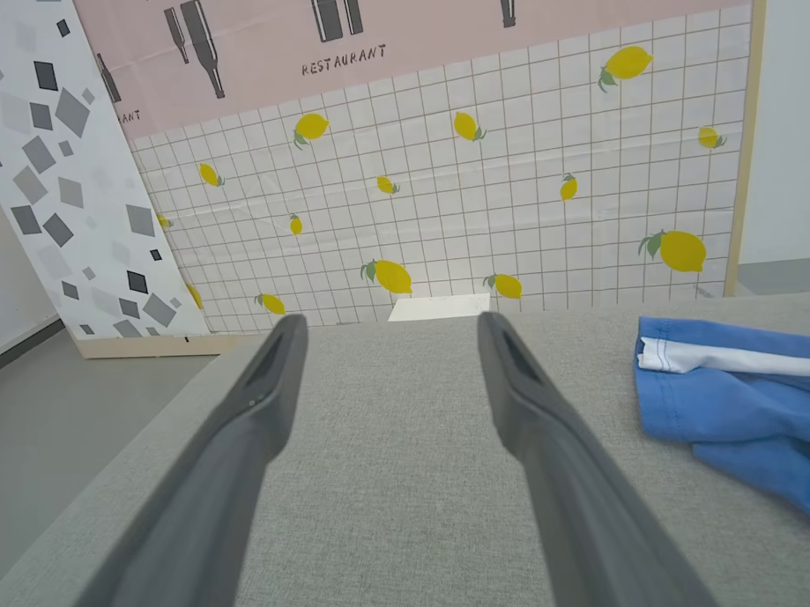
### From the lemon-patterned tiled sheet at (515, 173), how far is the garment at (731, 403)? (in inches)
Around 26.7 inches.

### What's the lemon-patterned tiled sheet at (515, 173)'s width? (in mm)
Approximately 464 millimeters.

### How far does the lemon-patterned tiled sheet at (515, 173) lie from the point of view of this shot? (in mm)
838 millimeters from the camera.

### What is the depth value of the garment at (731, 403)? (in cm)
Around 23.3 centimeters.

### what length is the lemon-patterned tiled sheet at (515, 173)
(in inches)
48.7 inches.

